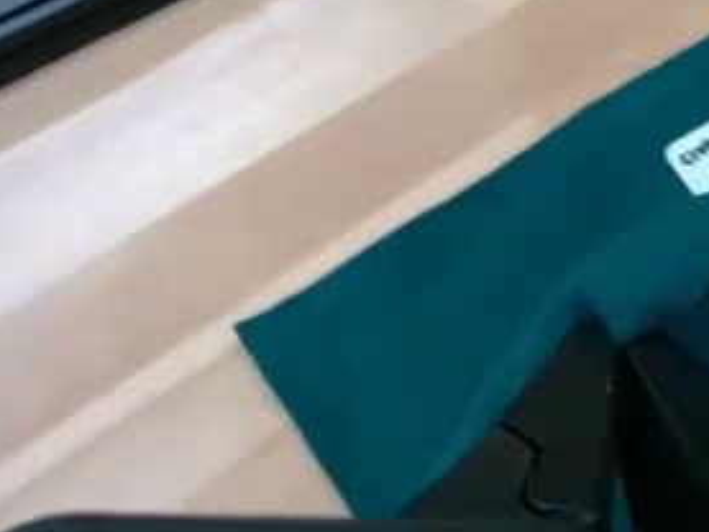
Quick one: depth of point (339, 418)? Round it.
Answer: 25 cm.
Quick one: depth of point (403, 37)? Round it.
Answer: 34 cm.
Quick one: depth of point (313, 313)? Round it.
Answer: 27 cm.
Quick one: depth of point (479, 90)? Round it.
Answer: 32 cm.
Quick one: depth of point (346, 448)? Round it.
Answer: 25 cm.
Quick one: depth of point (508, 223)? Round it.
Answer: 28 cm.
